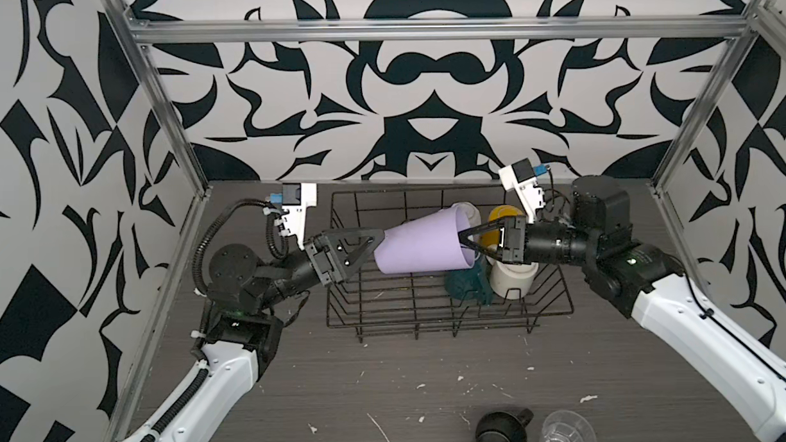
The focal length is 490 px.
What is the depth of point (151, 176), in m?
1.07
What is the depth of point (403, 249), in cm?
69.3
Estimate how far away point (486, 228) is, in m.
0.69
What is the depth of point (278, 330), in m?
0.64
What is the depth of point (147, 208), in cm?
105.0
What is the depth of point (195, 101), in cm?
109.8
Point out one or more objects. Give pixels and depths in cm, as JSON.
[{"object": "black mug", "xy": [500, 438], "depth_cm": 83.5}, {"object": "clear glass cup", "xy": [568, 441], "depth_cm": 83.2}]
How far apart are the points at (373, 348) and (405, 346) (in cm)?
6.2
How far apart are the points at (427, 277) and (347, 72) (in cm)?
47.4
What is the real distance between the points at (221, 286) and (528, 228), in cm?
39.2
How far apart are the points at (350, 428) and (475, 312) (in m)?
0.31
